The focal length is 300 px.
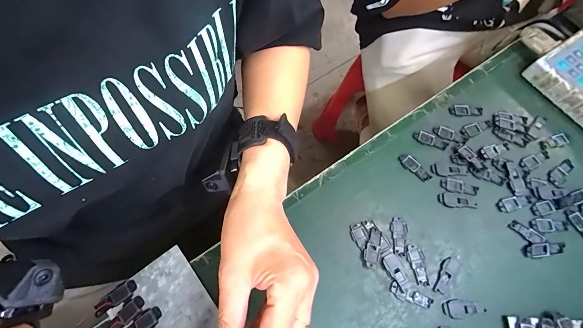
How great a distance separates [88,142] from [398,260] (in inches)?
11.35

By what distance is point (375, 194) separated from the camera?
33.2 cm

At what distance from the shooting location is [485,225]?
0.327 metres

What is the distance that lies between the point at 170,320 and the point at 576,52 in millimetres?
554

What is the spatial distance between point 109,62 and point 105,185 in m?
0.099

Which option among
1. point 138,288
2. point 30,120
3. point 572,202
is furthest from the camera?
point 572,202

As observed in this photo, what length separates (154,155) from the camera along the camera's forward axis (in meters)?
0.232

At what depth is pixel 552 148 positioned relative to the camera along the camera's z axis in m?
0.364

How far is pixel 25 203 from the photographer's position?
0.191m

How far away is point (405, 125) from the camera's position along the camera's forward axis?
1.205 ft

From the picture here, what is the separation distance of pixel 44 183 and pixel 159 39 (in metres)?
0.120

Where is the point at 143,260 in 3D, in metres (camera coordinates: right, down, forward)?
(-0.217, 0.142, 0.429)

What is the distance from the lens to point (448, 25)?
0.603 m

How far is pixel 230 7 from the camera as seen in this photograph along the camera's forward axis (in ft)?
0.736

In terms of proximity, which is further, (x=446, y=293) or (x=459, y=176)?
(x=459, y=176)

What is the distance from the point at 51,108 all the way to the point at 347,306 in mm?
284

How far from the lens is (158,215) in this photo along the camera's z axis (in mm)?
368

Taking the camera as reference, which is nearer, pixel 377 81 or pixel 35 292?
pixel 35 292

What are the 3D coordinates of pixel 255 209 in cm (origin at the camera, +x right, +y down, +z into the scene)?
(-2.8, 3.4, 22.6)

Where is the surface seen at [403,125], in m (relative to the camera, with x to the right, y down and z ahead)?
(0.135, -0.046, 0.367)

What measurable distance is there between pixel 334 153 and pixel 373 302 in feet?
2.860

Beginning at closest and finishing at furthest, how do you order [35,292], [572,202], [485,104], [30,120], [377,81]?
[30,120] → [35,292] → [572,202] → [485,104] → [377,81]

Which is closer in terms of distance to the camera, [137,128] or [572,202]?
[137,128]
